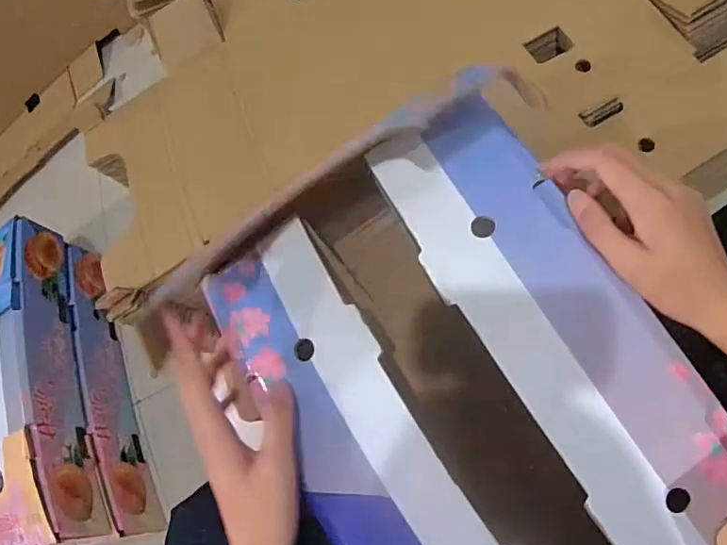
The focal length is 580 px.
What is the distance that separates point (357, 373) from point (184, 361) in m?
0.10

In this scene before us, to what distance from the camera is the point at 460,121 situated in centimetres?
37.6

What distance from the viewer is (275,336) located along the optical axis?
0.38 m

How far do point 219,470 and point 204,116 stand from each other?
39.6 cm

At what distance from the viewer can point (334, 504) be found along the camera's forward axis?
33.8cm

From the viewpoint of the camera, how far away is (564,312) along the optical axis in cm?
31.6

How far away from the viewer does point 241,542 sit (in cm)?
32.0

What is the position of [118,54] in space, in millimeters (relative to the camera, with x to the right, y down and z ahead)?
(-484, -388, 967)

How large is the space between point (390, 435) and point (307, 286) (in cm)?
10.9

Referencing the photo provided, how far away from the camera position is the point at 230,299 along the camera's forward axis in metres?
0.41

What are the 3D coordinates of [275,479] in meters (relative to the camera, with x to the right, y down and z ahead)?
(-0.056, 0.118, 0.319)

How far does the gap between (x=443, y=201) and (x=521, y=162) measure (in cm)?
5.6

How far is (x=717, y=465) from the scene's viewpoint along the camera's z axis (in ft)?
0.87

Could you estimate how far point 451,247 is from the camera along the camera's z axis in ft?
1.14

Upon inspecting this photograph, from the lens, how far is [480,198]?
35.3 centimetres

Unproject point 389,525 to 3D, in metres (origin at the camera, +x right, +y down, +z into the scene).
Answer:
(0.009, 0.149, 0.321)
